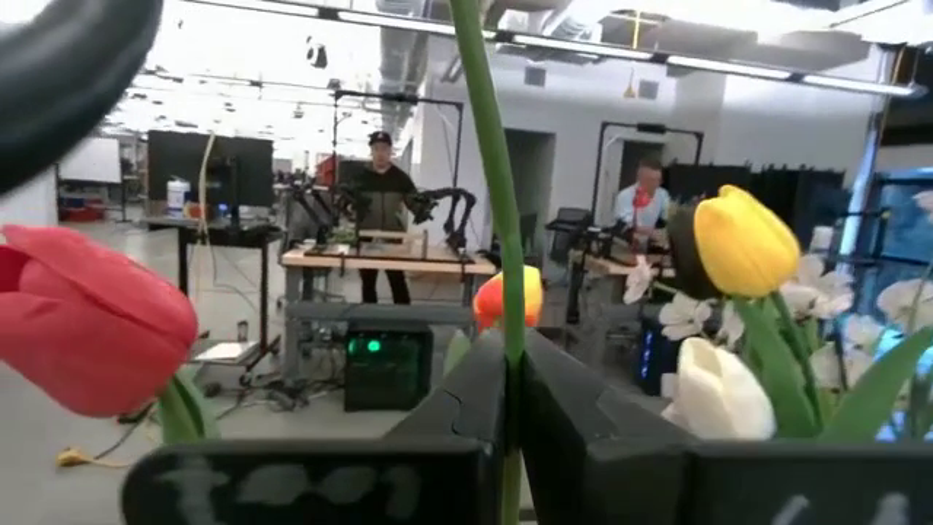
<question>Which direction, left or right from the camera's perspective, does the yellow tulip seen at <747, 242> travel if someone pushes it directly toward the red tulip seen at <98, 321>?</question>
<answer>Left.</answer>
<question>If one person said the yellow tulip seen at <747, 242> is left of the red tulip seen at <98, 321> and another said the red tulip seen at <98, 321> is left of the yellow tulip seen at <747, 242>, which claim would be right, the first claim or the second claim?</question>
<answer>The second claim.</answer>
<question>If a radar at the camera scanned the scene, which of the red tulip seen at <98, 321> or the yellow tulip seen at <747, 242> would give the longer echo delay?</question>
<answer>The yellow tulip.</answer>
<question>Advising a photographer using on-camera flash on two matching objects: which risks being underexposed, the yellow tulip seen at <747, 242> or the red tulip seen at <98, 321>?</question>
<answer>The yellow tulip.</answer>
<question>If the photo is revealed on screen with a downward wipe, which of the yellow tulip seen at <747, 242> or the red tulip seen at <98, 321> shows up first?</question>
<answer>The yellow tulip.</answer>
